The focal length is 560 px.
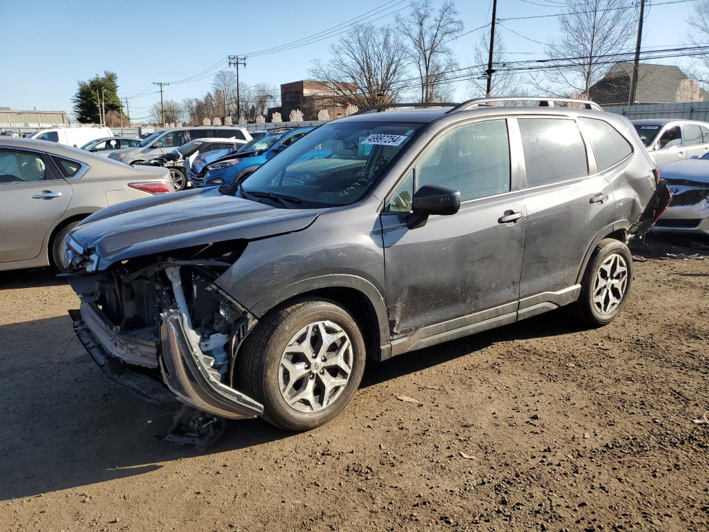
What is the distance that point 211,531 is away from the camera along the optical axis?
8.54ft

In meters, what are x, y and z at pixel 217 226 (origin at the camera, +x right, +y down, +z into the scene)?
(-0.79, -0.23, 3.24)

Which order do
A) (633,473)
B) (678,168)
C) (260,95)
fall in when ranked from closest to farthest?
(633,473), (678,168), (260,95)

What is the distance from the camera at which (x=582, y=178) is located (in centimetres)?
466

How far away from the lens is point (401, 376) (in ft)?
13.9

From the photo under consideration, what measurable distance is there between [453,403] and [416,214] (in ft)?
4.31

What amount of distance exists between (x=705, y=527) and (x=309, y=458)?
1.98 metres

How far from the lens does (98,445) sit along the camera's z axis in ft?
10.9

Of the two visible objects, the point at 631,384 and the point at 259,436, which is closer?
the point at 259,436

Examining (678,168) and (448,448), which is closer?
(448,448)

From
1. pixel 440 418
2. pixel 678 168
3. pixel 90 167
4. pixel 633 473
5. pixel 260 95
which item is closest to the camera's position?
pixel 633 473

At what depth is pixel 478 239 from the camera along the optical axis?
3898 mm

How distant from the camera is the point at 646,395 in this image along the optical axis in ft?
12.7

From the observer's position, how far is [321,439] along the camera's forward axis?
133 inches

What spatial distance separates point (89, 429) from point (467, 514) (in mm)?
2349

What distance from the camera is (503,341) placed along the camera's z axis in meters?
4.91

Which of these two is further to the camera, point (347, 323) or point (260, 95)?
point (260, 95)

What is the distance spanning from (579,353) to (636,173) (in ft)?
5.91

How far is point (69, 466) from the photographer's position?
10.2 ft

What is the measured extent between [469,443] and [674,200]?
7.20m

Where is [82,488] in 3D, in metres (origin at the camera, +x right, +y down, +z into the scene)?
(-1.42, 1.17, 2.93)

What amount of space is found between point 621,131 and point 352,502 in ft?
13.9

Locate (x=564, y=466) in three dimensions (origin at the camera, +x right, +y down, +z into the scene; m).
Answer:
(1.15, 1.10, 3.07)
